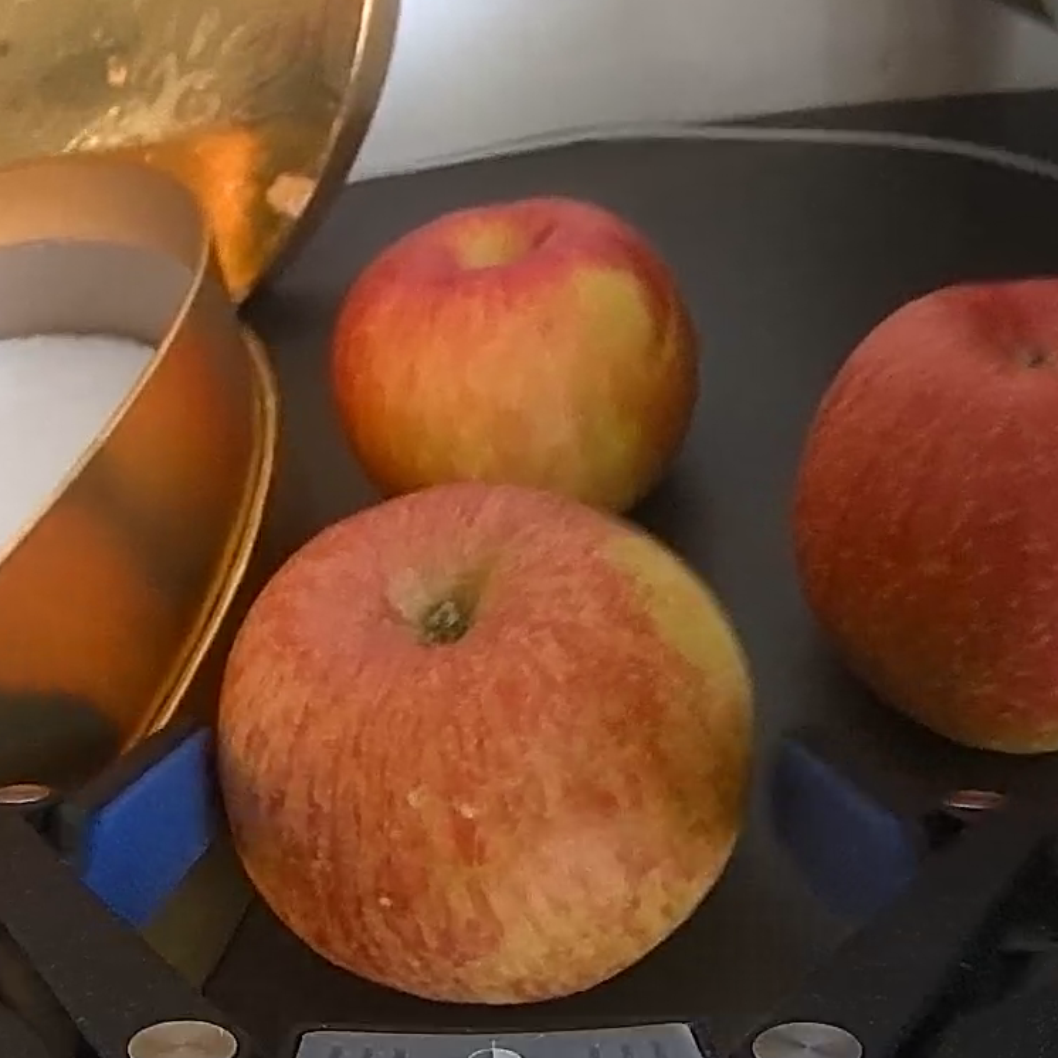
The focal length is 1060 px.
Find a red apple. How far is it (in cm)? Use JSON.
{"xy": [487, 711], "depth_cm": 12.5}
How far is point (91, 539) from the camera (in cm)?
14.2
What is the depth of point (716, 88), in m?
0.452
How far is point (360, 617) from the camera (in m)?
0.138
